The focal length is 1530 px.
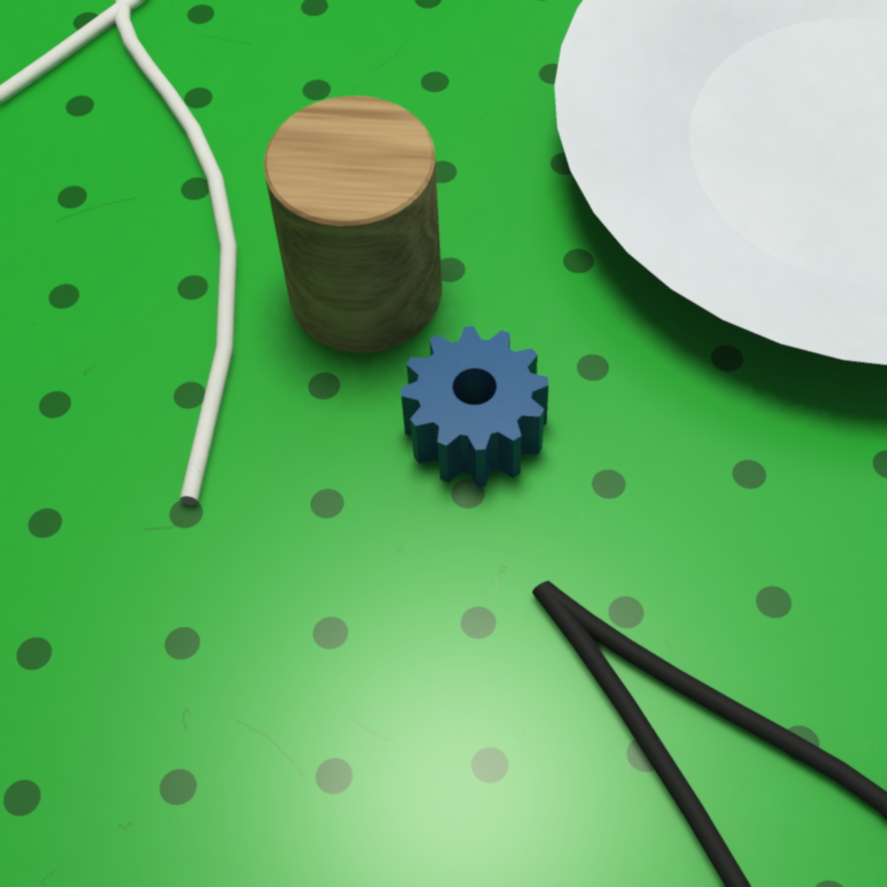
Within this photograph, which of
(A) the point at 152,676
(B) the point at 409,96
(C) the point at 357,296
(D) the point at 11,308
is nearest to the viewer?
(A) the point at 152,676

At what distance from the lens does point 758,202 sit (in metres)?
0.401

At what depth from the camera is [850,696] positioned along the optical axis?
334 millimetres

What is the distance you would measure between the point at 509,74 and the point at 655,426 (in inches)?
4.81

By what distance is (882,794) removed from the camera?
1.043ft

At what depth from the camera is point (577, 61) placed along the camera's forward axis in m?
0.406

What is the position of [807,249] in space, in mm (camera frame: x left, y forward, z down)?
(-93, 393, -50)

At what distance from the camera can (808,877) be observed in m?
0.314

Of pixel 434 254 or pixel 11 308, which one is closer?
pixel 434 254

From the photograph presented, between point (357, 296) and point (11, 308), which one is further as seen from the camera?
point (11, 308)

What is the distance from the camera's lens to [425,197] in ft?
1.146

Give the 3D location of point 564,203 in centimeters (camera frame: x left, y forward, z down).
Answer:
(-3.2, 40.8, -6.4)

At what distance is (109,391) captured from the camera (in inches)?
15.02

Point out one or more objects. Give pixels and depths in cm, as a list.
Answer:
- cylinder (357, 222): 34.2 cm

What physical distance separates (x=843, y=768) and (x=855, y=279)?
0.425 ft

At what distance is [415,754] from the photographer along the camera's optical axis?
0.330 meters

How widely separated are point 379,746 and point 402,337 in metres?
0.106

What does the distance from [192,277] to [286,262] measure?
1.59 inches
